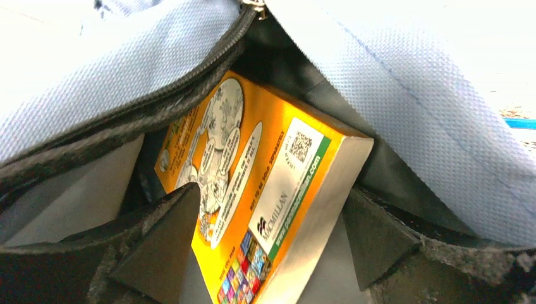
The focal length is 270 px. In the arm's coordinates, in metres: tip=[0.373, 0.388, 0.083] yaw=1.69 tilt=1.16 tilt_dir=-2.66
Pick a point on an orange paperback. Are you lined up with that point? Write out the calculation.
Orange paperback: pixel (253, 158)
Spot straight below the gripper: (269, 188)
Error right in the image ≈ -0.004 m
Error up in the image ≈ 0.017 m
Image right, in the arm's axes = (cos(yaw), sin(yaw)) = (cos(1.69), sin(1.69)) = (-0.119, 0.993)
Image up, in the arm's axes = (-sin(yaw), cos(yaw)) = (-0.993, -0.119)
Move = error right × image right + error up × image up = -0.004 × (-0.119, 0.993) + 0.017 × (-0.993, -0.119) = (-0.016, -0.006) m
Target = tip + move = (0.373, 0.388) + (-0.016, -0.006) = (0.357, 0.382) m
Distance to move = √((-0.016)² + (-0.006)²) = 0.017 m
Lined up (within 0.02 m)? 0.017 < 0.02, so yes
